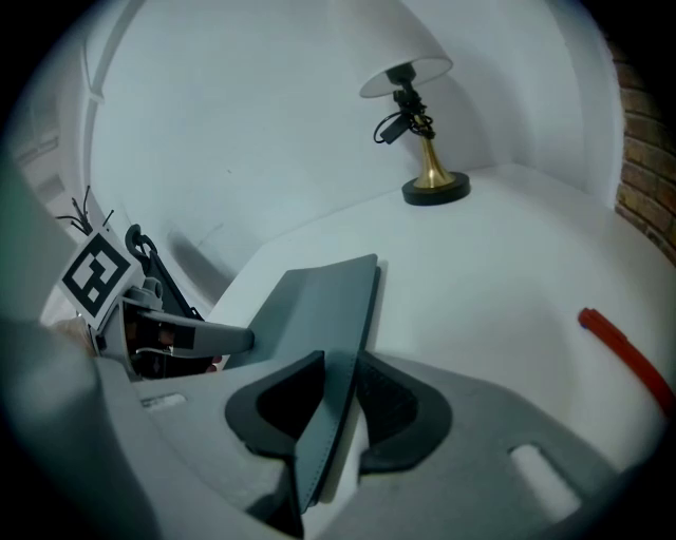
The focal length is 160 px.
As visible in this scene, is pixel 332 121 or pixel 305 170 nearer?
pixel 332 121

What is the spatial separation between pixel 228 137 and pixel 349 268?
0.514 metres

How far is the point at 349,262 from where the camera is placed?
0.614ft

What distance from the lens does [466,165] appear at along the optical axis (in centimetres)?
29.2

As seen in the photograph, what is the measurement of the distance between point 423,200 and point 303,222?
1.118 feet

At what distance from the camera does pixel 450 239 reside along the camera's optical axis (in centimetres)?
16.8

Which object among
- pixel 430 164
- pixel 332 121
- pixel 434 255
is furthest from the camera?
pixel 332 121

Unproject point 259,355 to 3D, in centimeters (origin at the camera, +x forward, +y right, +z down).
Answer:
(14.2, -8.2, 8.8)

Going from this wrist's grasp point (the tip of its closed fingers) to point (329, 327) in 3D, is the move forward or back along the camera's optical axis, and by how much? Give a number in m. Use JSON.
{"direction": "forward", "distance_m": 0.030}

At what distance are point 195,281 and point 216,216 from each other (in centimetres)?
61.1

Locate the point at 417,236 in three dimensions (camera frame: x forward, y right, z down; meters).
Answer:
(0.200, 0.105, -0.045)

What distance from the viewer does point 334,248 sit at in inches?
10.77

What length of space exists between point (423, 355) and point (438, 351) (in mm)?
12

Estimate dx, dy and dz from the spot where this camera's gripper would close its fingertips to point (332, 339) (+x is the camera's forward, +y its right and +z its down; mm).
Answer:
(23, 1, 6)

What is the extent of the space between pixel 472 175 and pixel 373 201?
9.81 inches

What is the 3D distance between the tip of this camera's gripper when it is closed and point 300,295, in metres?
0.086

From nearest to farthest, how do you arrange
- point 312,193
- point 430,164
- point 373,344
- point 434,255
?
point 373,344 → point 434,255 → point 430,164 → point 312,193

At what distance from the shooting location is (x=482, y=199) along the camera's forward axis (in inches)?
7.69

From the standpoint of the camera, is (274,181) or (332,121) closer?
(332,121)

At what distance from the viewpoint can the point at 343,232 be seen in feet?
1.006

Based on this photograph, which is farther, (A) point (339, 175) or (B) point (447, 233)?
(A) point (339, 175)

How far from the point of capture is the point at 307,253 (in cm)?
30.5

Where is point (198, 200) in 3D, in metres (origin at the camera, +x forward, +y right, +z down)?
(0.458, -0.534, -0.263)

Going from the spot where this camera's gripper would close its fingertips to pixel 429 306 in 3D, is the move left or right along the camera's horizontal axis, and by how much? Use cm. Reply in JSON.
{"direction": "right", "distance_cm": 8.3}

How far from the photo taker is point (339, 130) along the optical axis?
0.300 metres

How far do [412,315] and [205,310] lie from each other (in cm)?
153.6

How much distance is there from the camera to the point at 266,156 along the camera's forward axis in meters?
0.354
